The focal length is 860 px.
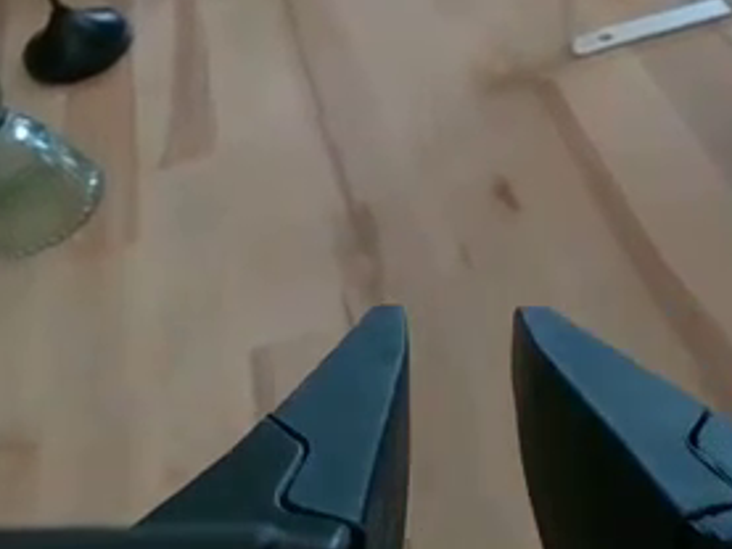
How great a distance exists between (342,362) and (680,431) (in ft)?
0.108

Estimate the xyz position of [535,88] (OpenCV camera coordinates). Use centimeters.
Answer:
(8.8, -9.7, 43.6)

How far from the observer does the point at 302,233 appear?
404mm

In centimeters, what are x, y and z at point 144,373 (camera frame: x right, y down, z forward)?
(-9.3, 4.1, 37.1)

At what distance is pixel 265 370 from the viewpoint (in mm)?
360

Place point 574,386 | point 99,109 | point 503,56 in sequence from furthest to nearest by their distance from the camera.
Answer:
point 99,109 → point 503,56 → point 574,386

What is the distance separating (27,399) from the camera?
0.374 metres

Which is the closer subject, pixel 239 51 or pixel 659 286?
pixel 659 286

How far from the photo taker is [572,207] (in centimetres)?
38.2

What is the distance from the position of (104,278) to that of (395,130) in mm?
159

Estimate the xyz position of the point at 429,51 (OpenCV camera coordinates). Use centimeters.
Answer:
(3.6, -12.5, 47.0)

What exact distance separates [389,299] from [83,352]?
13.7cm

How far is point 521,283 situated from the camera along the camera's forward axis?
36.2cm

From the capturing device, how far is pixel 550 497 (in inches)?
3.61

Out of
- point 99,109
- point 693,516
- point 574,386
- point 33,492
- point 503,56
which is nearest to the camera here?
point 693,516

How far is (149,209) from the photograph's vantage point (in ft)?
1.424

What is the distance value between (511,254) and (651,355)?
75 millimetres

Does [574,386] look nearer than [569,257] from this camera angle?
Yes

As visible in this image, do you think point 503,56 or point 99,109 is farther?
point 99,109

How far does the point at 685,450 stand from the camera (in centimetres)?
6.9

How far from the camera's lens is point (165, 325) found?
1.260 ft

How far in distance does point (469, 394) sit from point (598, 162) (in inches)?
5.32

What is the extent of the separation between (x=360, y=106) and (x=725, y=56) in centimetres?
19.0
